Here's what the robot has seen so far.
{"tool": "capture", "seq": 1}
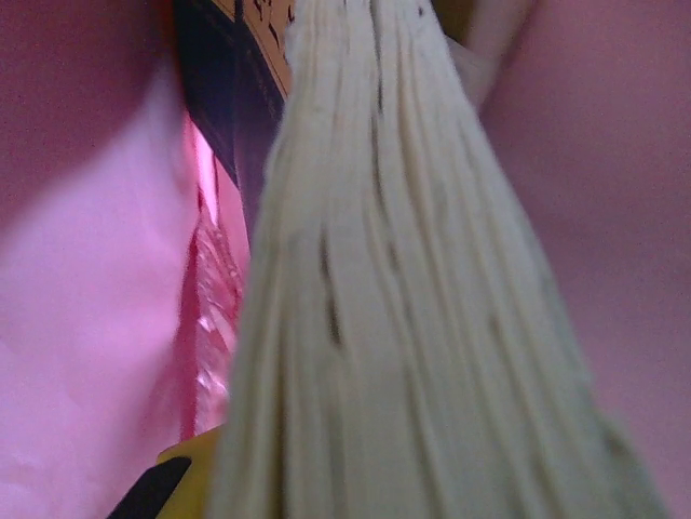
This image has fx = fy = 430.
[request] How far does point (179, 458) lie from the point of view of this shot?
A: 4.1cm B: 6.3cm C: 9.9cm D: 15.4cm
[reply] B
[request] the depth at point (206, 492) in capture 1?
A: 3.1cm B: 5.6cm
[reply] B
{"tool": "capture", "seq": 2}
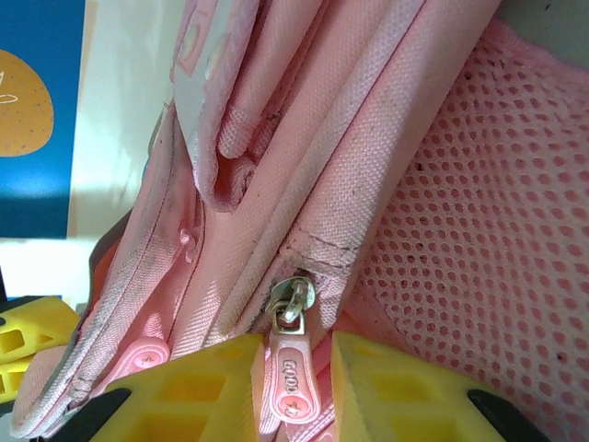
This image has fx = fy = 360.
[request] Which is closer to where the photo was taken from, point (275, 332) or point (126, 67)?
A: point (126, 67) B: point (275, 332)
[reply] B
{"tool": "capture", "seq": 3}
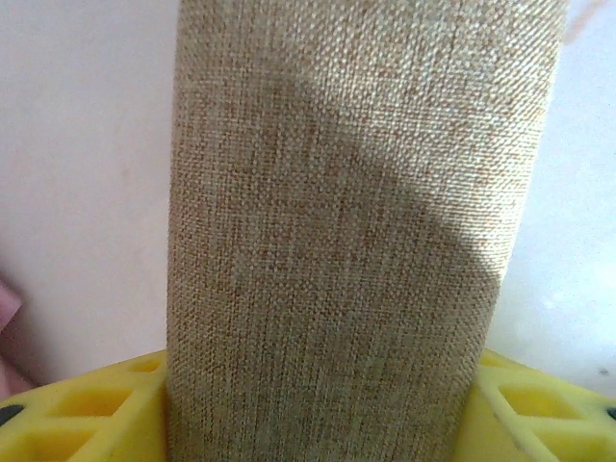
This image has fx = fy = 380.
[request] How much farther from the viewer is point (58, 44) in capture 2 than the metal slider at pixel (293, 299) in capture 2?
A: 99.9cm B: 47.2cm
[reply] B
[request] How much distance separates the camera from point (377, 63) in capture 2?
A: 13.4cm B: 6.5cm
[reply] B
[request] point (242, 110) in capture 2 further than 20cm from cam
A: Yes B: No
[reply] B
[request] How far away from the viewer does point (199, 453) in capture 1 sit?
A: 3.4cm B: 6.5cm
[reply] B
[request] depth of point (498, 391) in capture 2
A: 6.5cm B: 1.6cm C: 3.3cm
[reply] A
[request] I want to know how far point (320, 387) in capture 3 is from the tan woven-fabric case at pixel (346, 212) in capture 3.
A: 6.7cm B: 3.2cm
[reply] B
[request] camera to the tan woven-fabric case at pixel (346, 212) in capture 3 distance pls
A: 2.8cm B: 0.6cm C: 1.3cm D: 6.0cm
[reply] D
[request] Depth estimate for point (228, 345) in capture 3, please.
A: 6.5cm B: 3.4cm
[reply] A
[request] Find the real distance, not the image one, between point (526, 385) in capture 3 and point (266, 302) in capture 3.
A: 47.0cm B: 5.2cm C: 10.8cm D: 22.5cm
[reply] B
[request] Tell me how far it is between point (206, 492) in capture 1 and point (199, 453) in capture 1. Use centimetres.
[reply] 1.0cm
